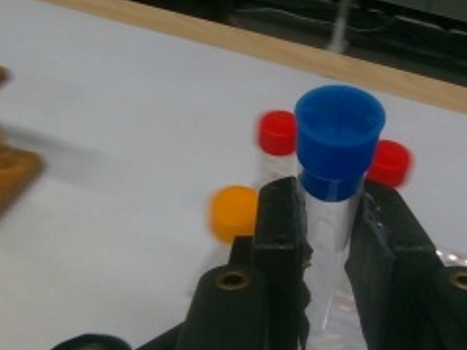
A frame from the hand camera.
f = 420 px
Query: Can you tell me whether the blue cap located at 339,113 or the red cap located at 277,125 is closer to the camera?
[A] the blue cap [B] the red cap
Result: [A]
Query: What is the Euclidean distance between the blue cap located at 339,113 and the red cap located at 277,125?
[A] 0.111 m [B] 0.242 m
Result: [A]
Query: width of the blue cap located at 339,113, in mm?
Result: 13 mm.
